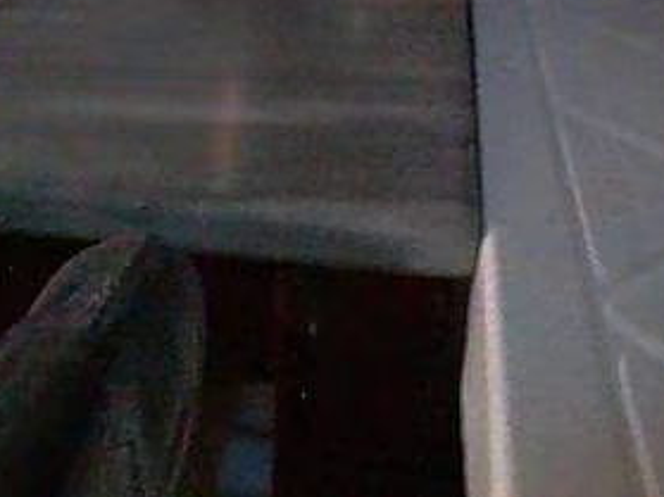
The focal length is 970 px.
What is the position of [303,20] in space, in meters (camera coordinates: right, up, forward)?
(-0.013, 0.108, 0.453)

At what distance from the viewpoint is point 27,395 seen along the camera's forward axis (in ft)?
0.234

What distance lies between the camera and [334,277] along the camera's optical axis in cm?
30.4

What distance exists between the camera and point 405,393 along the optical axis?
33.7 centimetres

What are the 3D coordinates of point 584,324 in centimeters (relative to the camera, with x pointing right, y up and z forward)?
(6.7, -2.0, 25.0)

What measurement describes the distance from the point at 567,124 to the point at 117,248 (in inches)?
11.79

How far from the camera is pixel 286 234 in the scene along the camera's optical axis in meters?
0.297

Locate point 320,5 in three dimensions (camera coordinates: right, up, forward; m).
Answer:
(-0.005, 0.119, 0.473)

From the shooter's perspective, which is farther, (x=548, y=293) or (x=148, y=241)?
(x=548, y=293)

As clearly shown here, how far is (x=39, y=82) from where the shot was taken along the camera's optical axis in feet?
1.210

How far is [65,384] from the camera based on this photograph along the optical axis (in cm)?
7.3

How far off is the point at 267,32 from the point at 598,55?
154 millimetres

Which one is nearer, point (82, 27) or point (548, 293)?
point (548, 293)

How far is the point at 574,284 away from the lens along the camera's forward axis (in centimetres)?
26.6

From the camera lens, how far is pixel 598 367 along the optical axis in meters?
0.234

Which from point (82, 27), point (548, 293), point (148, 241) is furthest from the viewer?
point (82, 27)

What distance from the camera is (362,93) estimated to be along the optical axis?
377mm

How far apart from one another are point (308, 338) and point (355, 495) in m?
0.084

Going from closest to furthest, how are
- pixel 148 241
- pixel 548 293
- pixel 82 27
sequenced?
pixel 148 241 < pixel 548 293 < pixel 82 27

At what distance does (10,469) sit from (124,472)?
0.57 inches

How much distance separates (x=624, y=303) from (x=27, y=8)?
309 mm

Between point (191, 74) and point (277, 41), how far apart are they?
0.056 metres
